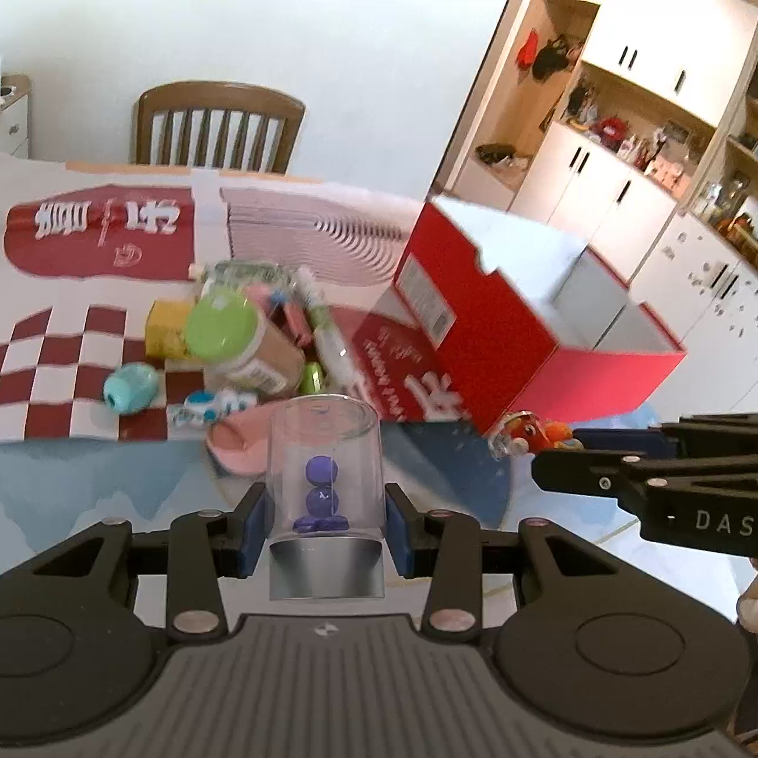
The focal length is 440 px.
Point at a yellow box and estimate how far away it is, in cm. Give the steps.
Position in the image: (165, 322)
Edge pixels: (164, 358), (171, 300)
Span in the image = √((171 - 164)² + (358 - 300)²) = 58 px
Actual span ≈ 4.2 cm
Depth = focal length × actual span / span in the image = 440 × 4.2 / 58 = 31.9 cm
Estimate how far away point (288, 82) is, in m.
0.98
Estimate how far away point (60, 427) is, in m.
0.23
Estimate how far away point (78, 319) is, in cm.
29.9
